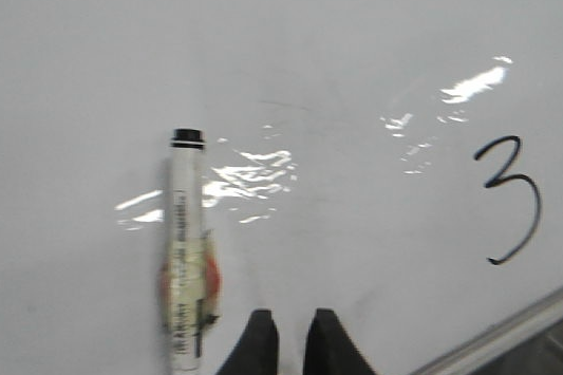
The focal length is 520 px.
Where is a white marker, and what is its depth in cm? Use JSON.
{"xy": [187, 242], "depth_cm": 24.7}
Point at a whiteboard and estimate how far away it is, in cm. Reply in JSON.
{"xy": [346, 93], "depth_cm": 29.8}
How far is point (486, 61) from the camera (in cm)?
33.1
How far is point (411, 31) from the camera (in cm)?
31.0
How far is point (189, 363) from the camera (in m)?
0.249
